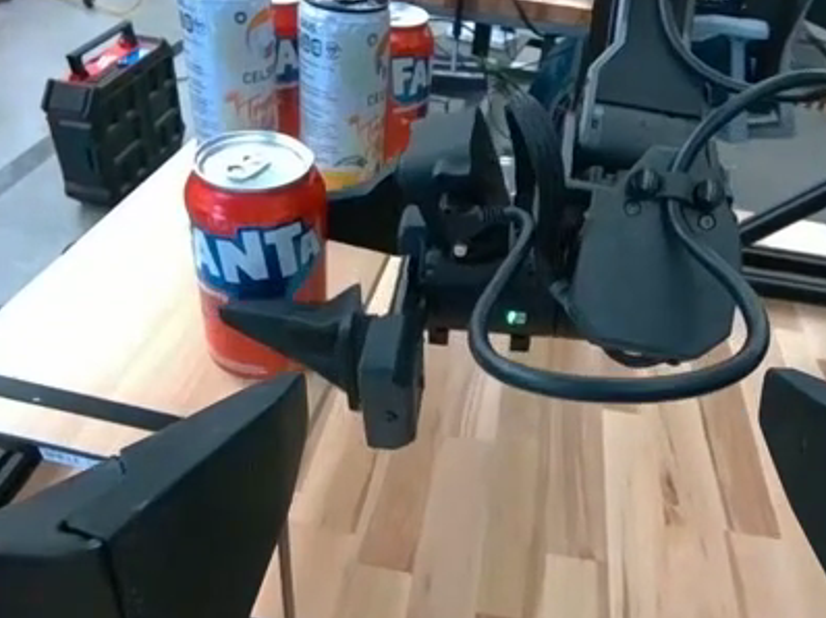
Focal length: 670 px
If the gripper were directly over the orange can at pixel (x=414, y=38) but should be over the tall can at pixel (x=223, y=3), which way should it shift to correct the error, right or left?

Left.

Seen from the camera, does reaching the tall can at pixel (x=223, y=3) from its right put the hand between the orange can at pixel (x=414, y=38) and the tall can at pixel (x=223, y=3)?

Yes.

